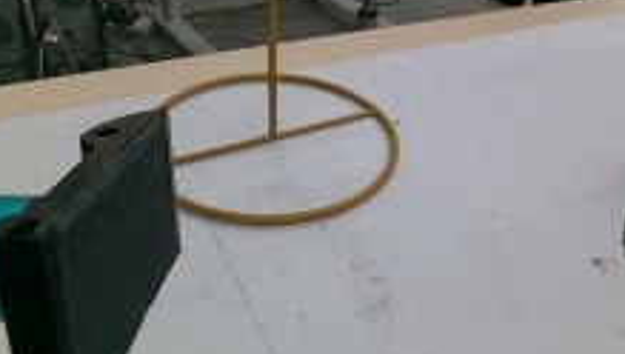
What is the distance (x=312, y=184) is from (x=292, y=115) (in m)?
0.074

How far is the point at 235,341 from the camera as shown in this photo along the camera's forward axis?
0.273 m

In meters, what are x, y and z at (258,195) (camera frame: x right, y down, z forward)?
(-0.030, 0.010, 0.351)

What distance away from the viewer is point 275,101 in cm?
37.3

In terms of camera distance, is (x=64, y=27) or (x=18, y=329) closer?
(x=18, y=329)

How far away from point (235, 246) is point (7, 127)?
186mm

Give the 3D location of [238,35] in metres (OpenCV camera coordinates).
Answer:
(-0.242, -0.466, 2.017)

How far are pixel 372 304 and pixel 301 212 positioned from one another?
0.224ft

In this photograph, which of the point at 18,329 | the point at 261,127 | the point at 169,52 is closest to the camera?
the point at 18,329

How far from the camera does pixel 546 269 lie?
1.016 feet

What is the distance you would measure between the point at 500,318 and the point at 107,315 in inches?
9.41

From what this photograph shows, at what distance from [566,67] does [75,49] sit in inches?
57.49

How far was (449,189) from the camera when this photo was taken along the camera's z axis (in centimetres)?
35.9

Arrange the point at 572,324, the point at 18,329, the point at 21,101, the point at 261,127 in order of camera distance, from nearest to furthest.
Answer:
the point at 18,329, the point at 572,324, the point at 261,127, the point at 21,101

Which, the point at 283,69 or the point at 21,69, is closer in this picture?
the point at 283,69

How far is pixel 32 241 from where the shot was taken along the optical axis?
0.067 meters

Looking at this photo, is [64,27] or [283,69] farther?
[64,27]

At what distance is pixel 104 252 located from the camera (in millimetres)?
78

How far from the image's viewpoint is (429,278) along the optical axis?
0.303 meters

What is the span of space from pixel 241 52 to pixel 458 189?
0.228 m

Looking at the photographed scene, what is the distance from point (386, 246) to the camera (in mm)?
321

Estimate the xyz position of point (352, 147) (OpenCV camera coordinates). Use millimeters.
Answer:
(26, -20, 391)

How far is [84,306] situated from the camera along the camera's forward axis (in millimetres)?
74
